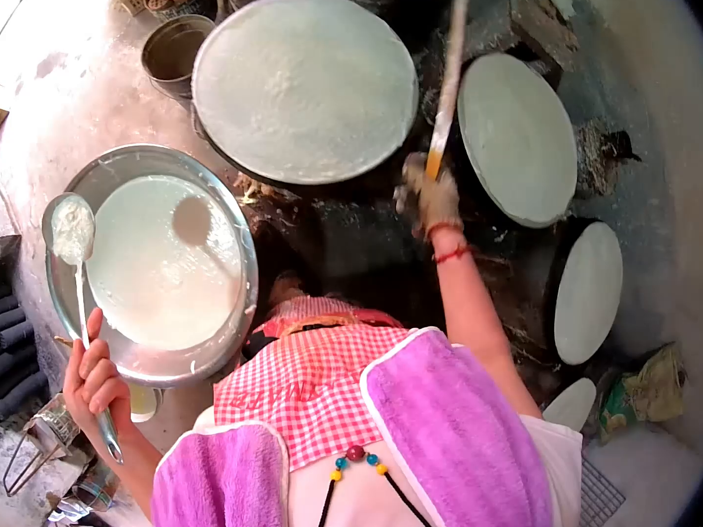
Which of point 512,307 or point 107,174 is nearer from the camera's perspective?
point 107,174

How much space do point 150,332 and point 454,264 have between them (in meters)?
0.72

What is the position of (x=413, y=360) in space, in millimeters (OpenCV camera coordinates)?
(59, 88, 266)

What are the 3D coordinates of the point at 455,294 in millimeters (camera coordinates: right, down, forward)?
(146, 43, 404)

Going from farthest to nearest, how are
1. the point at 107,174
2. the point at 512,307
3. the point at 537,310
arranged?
the point at 512,307, the point at 537,310, the point at 107,174

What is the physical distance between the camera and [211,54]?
387 mm

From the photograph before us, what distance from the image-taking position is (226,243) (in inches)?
26.07

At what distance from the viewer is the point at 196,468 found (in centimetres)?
16.8

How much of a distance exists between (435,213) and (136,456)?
49.5cm

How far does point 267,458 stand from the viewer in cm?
18.4

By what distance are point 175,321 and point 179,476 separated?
58.2 cm

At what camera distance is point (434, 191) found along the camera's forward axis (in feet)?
1.39

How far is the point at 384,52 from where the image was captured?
0.44m

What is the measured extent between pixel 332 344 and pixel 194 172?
0.45 metres

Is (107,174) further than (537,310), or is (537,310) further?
(537,310)

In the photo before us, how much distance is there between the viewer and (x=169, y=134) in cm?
108.5

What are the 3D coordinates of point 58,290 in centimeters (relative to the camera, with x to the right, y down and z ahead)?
(-70.5, 7.7, 47.5)

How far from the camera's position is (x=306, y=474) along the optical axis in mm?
183

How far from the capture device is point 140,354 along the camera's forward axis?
2.090 ft

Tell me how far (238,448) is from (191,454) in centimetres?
4.1

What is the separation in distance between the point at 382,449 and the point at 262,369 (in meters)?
0.16

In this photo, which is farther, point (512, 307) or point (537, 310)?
point (512, 307)

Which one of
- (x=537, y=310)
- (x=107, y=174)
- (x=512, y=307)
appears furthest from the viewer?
(x=512, y=307)
